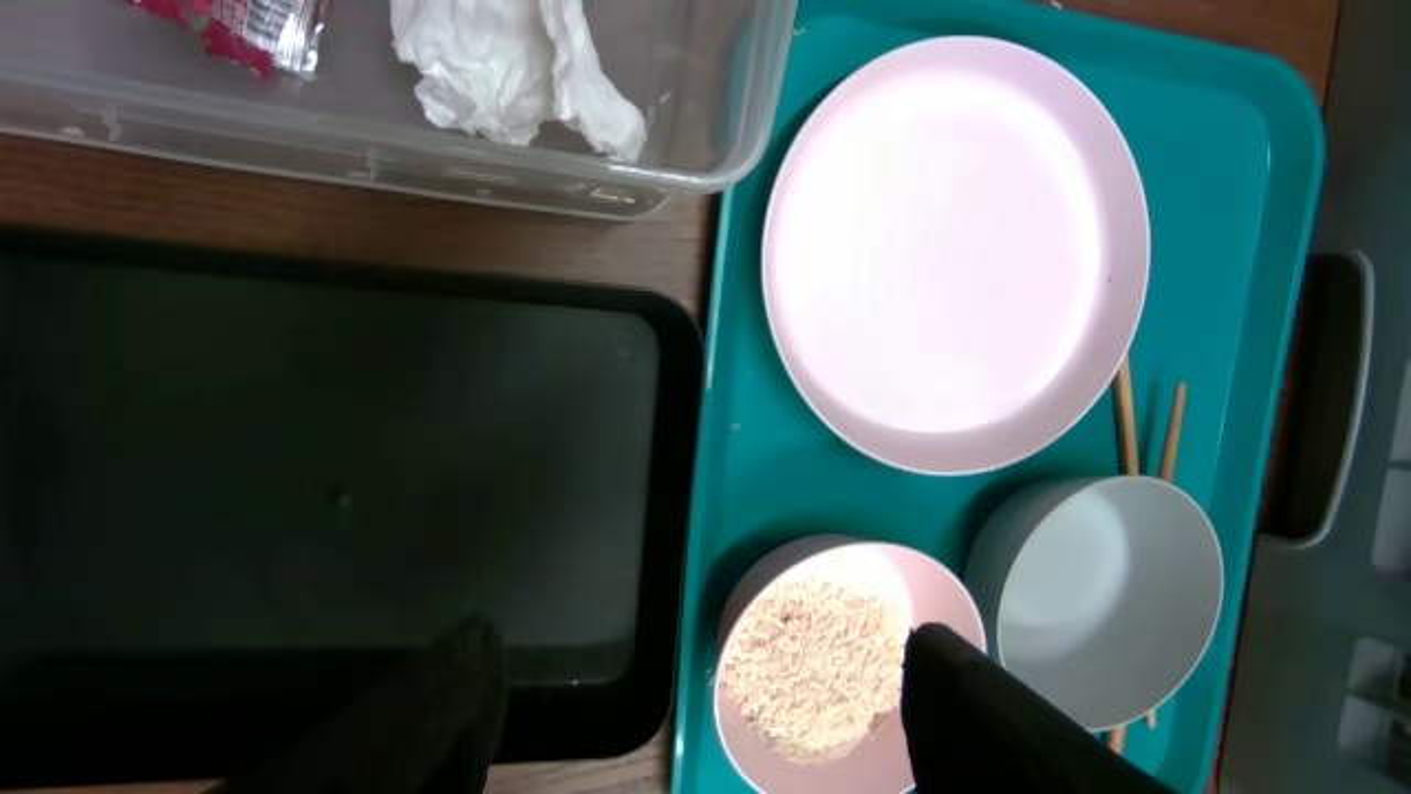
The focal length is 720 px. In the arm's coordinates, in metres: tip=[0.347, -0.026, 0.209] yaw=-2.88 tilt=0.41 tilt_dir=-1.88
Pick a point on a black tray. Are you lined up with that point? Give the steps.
Black tray: pixel (336, 453)
Where the gripper would land: (589, 420)
Gap right in the picture ≈ -0.100 m
Gap up in the picture ≈ -0.011 m
Picture right, in the arm's axes = (cos(yaw), sin(yaw)) = (cos(-2.88), sin(-2.88)) = (-0.966, -0.259)
Picture up, in the arm's axes = (-sin(yaw), cos(yaw)) = (0.259, -0.966)
Move = gap right * picture right + gap up * picture up = -0.100 * (-0.966, -0.259) + (-0.011) * (0.259, -0.966) = (0.094, 0.037) m
New position = tip + move = (0.347, -0.026) + (0.094, 0.037) = (0.441, 0.011) m
Length of the move = sqrt(0.094^2 + 0.037^2) = 0.101 m
Lined up (within 0.02 m)? 0.101 >= 0.02, so no
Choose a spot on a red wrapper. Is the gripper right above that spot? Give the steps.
Red wrapper: pixel (256, 34)
Where the gripper would land: (589, 420)
Gap right in the picture ≈ -0.114 m
Gap up in the picture ≈ 0.139 m
Picture right, in the arm's axes = (cos(yaw), sin(yaw)) = (cos(-2.88), sin(-2.88)) = (-0.966, -0.259)
Picture up, in the arm's axes = (-sin(yaw), cos(yaw)) = (0.259, -0.966)
Move = gap right * picture right + gap up * picture up = -0.114 * (-0.966, -0.259) + 0.139 * (0.259, -0.966) = (0.146, -0.105) m
New position = tip + move = (0.347, -0.026) + (0.146, -0.105) = (0.493, -0.131) m
Length of the move = sqrt(0.146^2 + (-0.105)^2) = 0.180 m
Lined up (within 0.02 m)? 0.180 >= 0.02, so no
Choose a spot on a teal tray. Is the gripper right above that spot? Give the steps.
Teal tray: pixel (1213, 106)
Where the gripper would land: (589, 420)
Gap right in the picture ≈ 0.307 m
Gap up in the picture ≈ 0.152 m
Picture right, in the arm's axes = (cos(yaw), sin(yaw)) = (cos(-2.88), sin(-2.88)) = (-0.966, -0.259)
Picture up, in the arm's axes = (-sin(yaw), cos(yaw)) = (0.259, -0.966)
Move = gap right * picture right + gap up * picture up = 0.307 * (-0.966, -0.259) + 0.152 * (0.259, -0.966) = (-0.257, -0.226) m
New position = tip + move = (0.347, -0.026) + (-0.257, -0.226) = (0.090, -0.252) m
Length of the move = sqrt((-0.257)^2 + (-0.226)^2) = 0.342 m
Lined up (within 0.02 m)? 0.342 >= 0.02, so no
